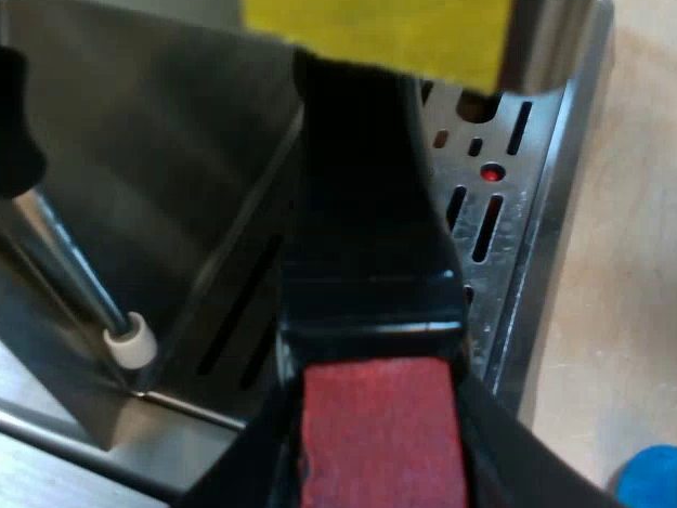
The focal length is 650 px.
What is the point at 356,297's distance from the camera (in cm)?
8.7

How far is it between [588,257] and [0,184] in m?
0.27

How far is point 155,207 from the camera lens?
0.21 m

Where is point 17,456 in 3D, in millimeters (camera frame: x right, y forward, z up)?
(-105, 217, -66)

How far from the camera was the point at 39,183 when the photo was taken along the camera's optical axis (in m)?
0.15

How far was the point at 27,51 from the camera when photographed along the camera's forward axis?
143 mm

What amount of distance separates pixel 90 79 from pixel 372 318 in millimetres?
115

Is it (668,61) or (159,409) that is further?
(668,61)

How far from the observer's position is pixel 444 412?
8.4 centimetres

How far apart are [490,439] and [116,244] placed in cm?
13.8

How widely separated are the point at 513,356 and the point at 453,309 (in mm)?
155

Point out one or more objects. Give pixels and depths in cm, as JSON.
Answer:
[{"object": "handle", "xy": [364, 208], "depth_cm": 9.7}, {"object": "yellow-taped basket", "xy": [374, 31], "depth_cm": 6.3}]

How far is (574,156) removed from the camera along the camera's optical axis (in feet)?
0.95

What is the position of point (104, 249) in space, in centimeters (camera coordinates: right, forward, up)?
(-6.6, 18.6, 0.1)

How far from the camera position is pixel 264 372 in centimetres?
22.7

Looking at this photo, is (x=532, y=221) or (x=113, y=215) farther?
(x=532, y=221)

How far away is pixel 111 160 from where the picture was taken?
18.1cm

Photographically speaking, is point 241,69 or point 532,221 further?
point 532,221
